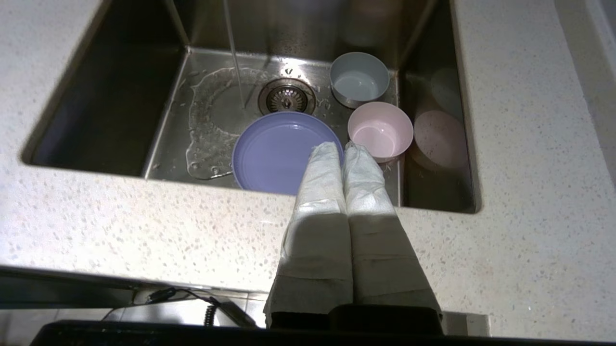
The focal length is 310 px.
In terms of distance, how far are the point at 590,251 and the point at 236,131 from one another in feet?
1.782

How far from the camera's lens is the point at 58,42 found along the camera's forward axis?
0.388 m

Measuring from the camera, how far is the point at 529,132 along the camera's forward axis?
369 mm

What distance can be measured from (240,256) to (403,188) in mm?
362

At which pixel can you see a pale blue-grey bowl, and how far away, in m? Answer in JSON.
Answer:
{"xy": [359, 79], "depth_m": 0.653}

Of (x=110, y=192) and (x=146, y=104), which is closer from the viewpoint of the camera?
(x=110, y=192)

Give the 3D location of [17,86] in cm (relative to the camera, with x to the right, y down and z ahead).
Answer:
(-34.2, -10.3, 35.8)

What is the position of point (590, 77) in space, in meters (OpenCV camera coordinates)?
(0.368, -0.128, 0.405)

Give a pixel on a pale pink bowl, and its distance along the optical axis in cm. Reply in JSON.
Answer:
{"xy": [380, 131], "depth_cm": 60.4}

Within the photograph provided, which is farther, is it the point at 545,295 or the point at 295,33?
the point at 295,33

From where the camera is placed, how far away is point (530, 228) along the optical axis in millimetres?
320

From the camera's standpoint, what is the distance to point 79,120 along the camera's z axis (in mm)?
399

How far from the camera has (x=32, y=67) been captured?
37.0 cm

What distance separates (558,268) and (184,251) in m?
0.366

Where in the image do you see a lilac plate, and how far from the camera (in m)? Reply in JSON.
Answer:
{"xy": [276, 151], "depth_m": 0.582}

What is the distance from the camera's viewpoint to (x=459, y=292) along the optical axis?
293 mm

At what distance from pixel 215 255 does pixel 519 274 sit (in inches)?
11.65

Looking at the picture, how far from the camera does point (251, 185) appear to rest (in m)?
0.550

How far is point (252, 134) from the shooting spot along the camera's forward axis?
58.4cm
